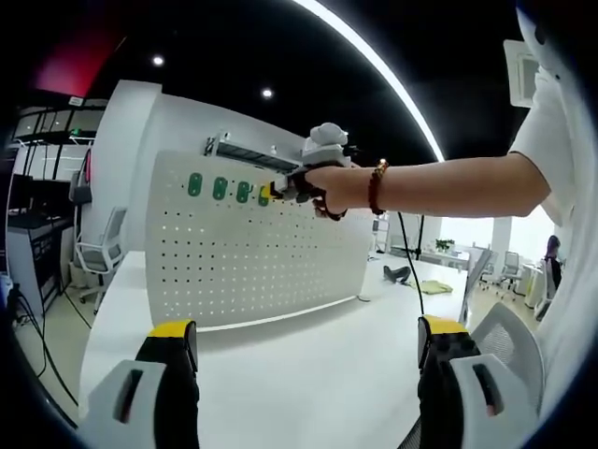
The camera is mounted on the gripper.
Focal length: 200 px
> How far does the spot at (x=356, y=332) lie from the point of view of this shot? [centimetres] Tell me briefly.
46.2 centimetres, roughly.
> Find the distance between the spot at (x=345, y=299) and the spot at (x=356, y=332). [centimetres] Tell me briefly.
Roughly 23.3 centimetres in a straight line.
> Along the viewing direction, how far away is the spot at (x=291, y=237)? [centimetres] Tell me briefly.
Around 49.2 centimetres.
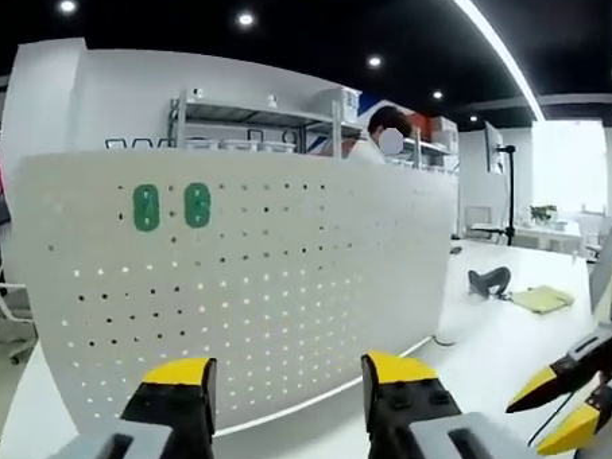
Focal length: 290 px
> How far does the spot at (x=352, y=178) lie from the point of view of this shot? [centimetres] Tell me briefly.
38.3 centimetres, roughly.
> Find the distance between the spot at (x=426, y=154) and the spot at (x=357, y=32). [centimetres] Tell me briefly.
Roughly 238.6 centimetres in a straight line.
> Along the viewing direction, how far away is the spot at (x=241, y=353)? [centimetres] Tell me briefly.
Around 31.7 centimetres.
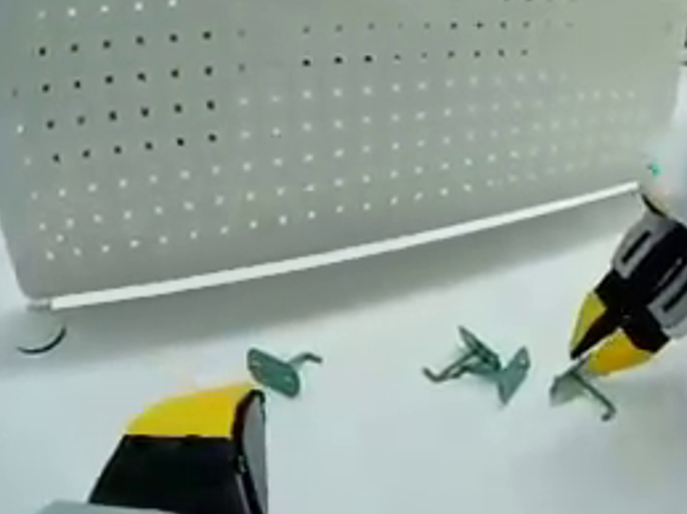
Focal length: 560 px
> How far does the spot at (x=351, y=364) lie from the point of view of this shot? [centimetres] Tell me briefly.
39.5 centimetres, roughly.
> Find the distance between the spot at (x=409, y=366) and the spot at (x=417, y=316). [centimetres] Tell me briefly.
Roughly 6.0 centimetres in a straight line.
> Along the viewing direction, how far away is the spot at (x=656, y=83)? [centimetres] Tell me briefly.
Around 54.4 centimetres.
